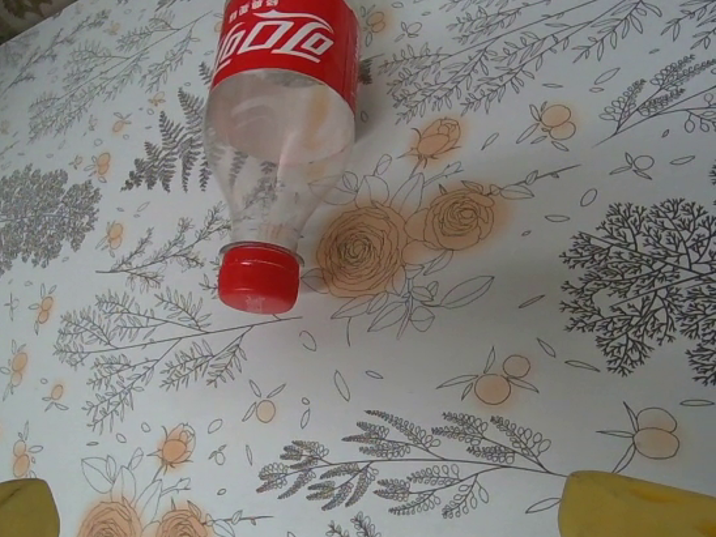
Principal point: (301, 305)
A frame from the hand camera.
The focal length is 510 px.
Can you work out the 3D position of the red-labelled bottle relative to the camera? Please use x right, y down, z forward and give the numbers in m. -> (-0.008, -0.078, 0.193)
